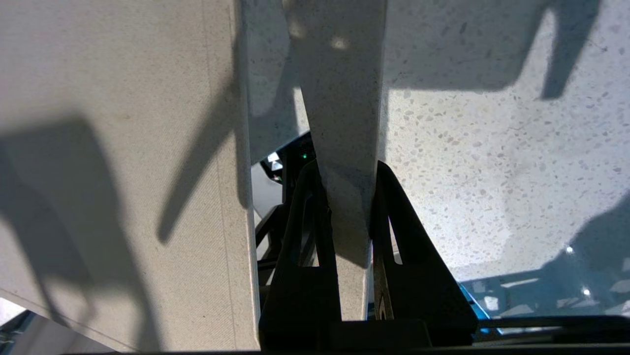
the spot at (267, 61) range from camera - 15.9 cm
camera range to the cutting board at pixel (112, 173) - 18.5 cm
the spot at (611, 256) range from camera - 24.5 cm
